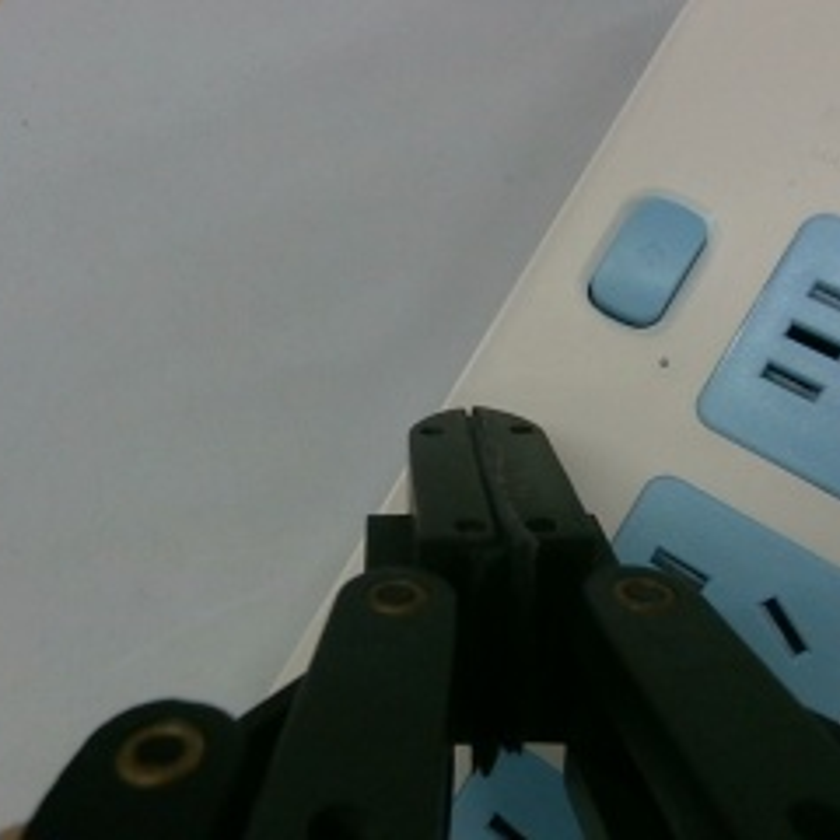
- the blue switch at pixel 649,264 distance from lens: 10.7 centimeters
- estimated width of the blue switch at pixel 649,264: 1.1 centimeters
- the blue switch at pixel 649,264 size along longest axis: 1.9 centimeters
